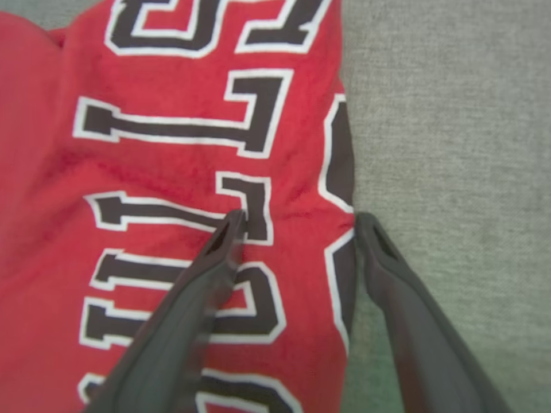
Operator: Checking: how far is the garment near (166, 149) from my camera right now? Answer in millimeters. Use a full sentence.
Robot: The camera is separated from the garment near (166, 149) by 99 millimetres.
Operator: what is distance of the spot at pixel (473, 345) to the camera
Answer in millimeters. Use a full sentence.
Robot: The spot at pixel (473, 345) has a depth from the camera of 84 millimetres.
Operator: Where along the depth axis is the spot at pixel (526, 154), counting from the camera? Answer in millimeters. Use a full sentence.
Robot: The spot at pixel (526, 154) sits 86 millimetres from the camera.
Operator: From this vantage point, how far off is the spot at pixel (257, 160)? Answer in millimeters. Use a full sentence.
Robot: The distance from the camera to the spot at pixel (257, 160) is 93 millimetres.
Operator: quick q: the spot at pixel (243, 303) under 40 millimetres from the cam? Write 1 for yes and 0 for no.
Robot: 0
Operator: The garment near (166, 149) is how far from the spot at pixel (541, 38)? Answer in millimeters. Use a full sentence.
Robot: A straight line from the spot at pixel (541, 38) to the garment near (166, 149) would be 141 millimetres long.
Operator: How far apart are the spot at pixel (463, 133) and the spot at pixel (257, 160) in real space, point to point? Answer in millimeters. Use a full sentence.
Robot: Measured point to point, the spot at pixel (463, 133) and the spot at pixel (257, 160) are 72 millimetres apart.
